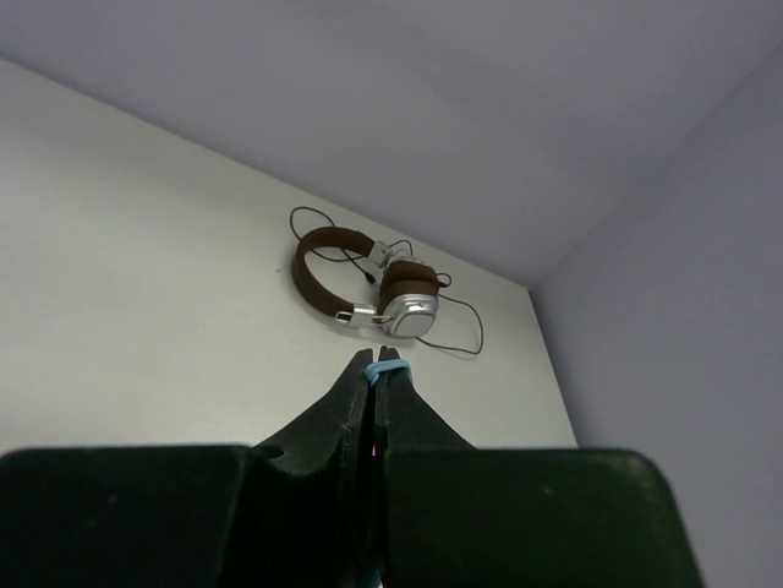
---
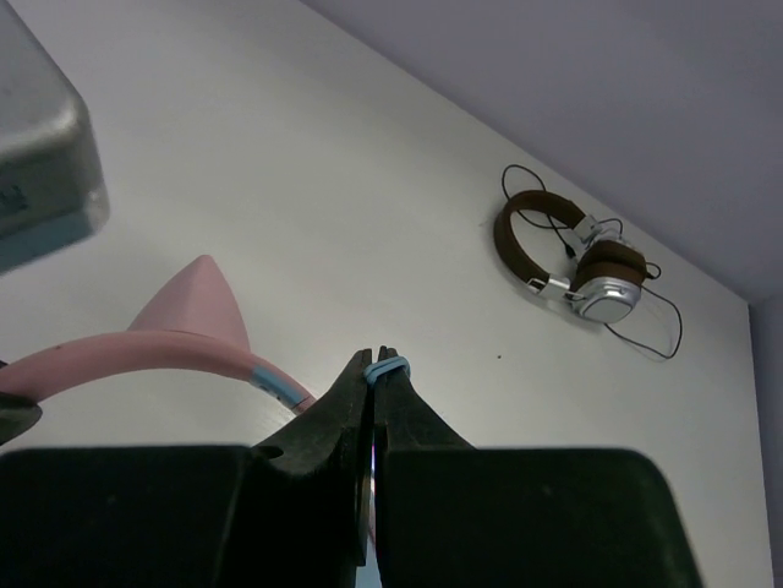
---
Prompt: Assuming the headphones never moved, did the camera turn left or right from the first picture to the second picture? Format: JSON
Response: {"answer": "left"}

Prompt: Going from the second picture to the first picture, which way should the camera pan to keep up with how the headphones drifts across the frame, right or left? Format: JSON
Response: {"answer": "left"}

